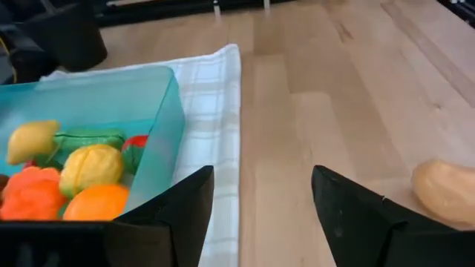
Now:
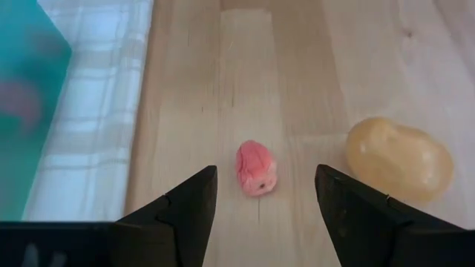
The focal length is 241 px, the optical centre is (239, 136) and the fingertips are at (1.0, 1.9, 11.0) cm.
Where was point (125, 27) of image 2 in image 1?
[222, 104]
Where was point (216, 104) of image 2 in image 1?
[298, 157]
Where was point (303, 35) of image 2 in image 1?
[356, 109]
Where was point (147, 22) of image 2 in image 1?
[238, 100]
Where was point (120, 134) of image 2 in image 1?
[230, 176]
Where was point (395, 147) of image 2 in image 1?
[455, 179]
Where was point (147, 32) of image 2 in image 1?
[239, 107]
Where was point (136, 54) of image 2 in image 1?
[233, 121]
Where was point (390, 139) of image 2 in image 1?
[449, 173]
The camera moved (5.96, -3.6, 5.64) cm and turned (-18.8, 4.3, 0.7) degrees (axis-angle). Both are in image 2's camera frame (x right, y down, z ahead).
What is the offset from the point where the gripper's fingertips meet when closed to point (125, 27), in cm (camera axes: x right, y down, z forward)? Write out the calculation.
Match in image 1: (222, 104)
Lens distortion: small
Without the rotation = (222, 104) rotated by (18.8, -4.3, -0.7) degrees = (200, 16)
Shift in x = 200 − 125 = 75 px
Pixels from centre = 200 − 239 = -39 px
Depth = (focal length × move right − pixels from centre × move ahead) / shift = (241 × 5.96 − (-39) × 5.64) / 75 = (1436.36 − (-219.96)) / 75 = 1656.32 / 75 = 22.1 cm
Right of the camera ≈ -10.6 cm
Down from the camera ≈ -10.1 cm
From the fingertips = (right, down, depth) − fingertips = (-10.6, -10.1, 22.1) − (1.0, 1.9, 11.0) = (-11.6, -12.0, 11.1) cm
Is that point where the fingertips would close? no
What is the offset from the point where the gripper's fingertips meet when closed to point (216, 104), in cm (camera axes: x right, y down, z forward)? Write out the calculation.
Match in image 1: (298, 157)
Lens distortion: small
Without the rotation = (298, 157) rotated by (18.8, -4.3, -0.7) degrees = (280, 76)
Shift in x = 280 − 216 = 64 px
Pixels from centre = 280 − 239 = 41 px
Depth = (focal length × move right − pixels from centre × move ahead) / shift = (241 × 5.96 − 41 × 5.64) / 64 = (1436.36 − 231.24) / 64 = 1205.12 / 64 = 18.8 cm
Right of the camera = (x − centre x) × depth / focal length = (216 − 239) × 18.8 / 241 = -1.8 cm
Down from the camera = (y − centre y) × depth / focal length = (104 − 136) × 18.8 / 241 = -2.5 cm
From the fingertips = (right, down, depth) − fingertips = (-1.8, -2.5, 18.8) − (1.0, 1.9, 11.0) = (-2.8, -4.4, 7.8) cm
Is that point where the fingertips would close? no
